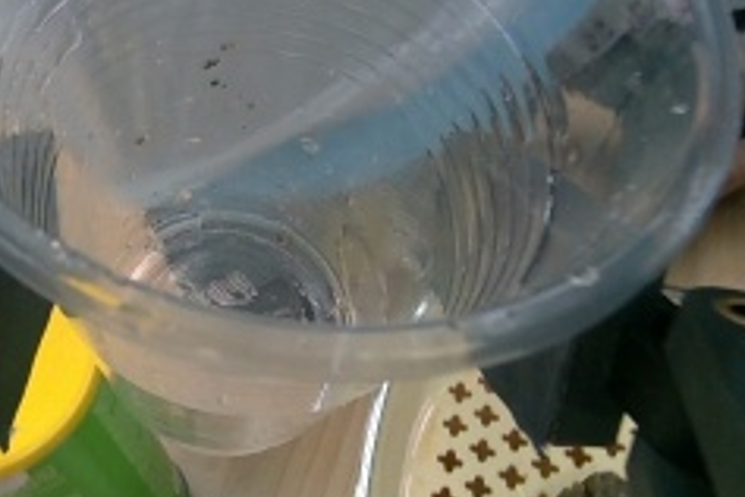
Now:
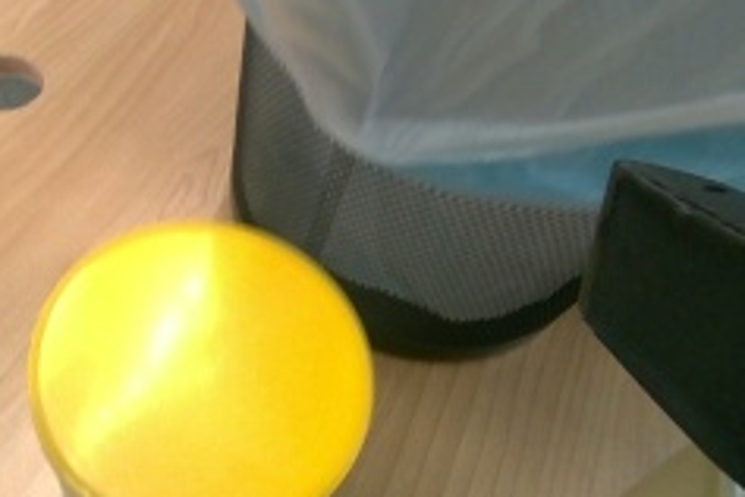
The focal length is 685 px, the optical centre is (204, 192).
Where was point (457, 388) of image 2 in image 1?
hidden
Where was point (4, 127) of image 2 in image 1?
out of view
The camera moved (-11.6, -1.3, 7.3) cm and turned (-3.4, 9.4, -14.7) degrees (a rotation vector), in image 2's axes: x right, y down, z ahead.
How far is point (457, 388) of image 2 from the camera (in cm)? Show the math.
Match in image 1: hidden, so can't triangulate
Estimated depth ≈ 30.9 cm
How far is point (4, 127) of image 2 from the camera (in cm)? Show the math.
Match in image 1: out of view, so can't triangulate
Estimated depth ≈ 38.8 cm
